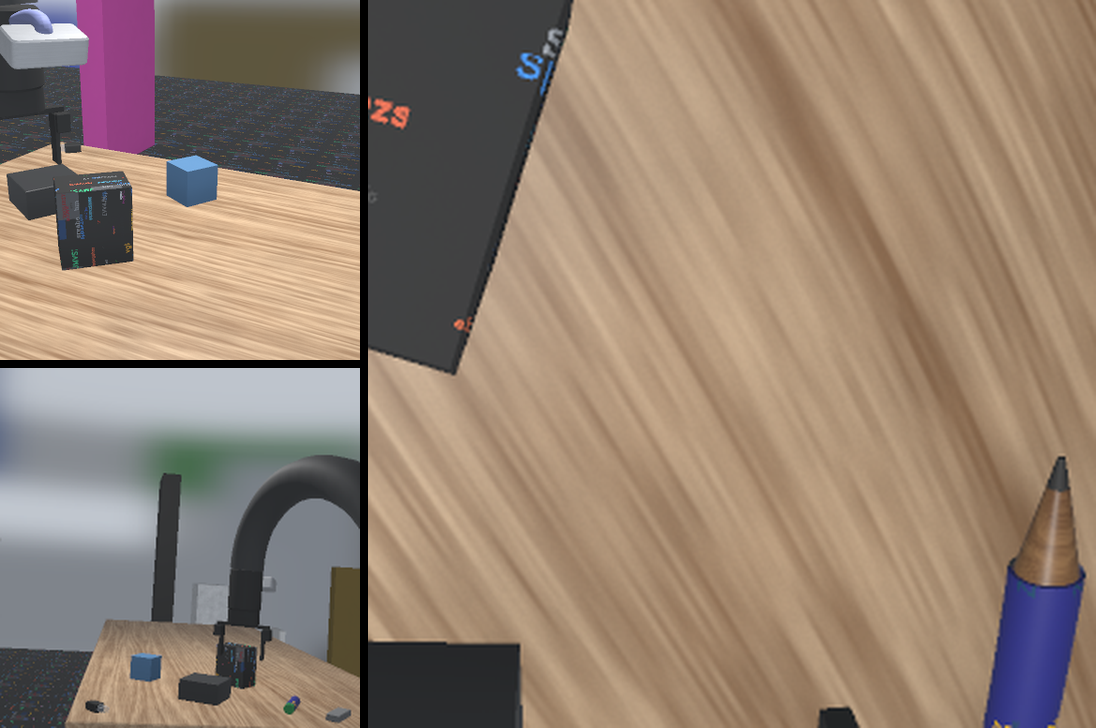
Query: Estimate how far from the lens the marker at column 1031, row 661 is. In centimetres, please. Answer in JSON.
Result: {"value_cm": 21.5}
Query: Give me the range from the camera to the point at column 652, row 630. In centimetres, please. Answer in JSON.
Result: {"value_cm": 21.7}
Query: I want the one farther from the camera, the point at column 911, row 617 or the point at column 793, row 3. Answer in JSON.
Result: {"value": "point at column 911, row 617"}
